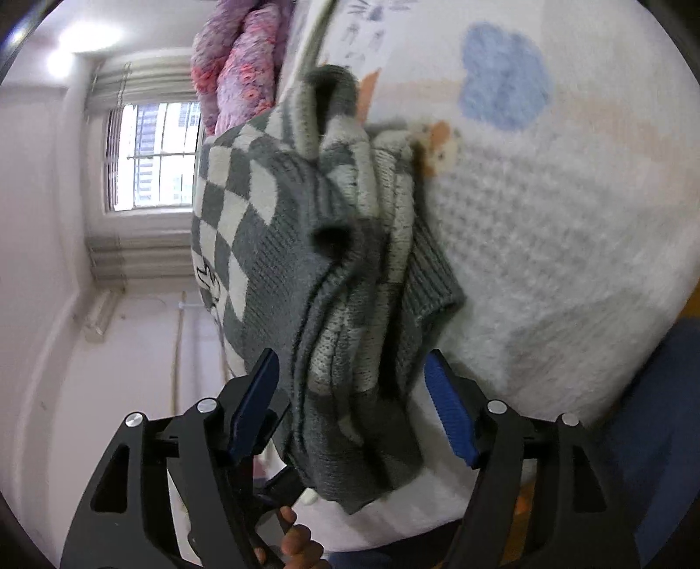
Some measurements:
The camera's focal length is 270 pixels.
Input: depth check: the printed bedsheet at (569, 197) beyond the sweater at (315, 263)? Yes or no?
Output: no
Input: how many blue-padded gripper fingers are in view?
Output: There are two blue-padded gripper fingers.
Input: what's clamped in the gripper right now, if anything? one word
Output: Nothing
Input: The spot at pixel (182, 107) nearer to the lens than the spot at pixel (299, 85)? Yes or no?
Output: no
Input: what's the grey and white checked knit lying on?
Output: a white printed bedsheet
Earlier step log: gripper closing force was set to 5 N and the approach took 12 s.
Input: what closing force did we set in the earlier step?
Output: The closing force was set to 5 N.
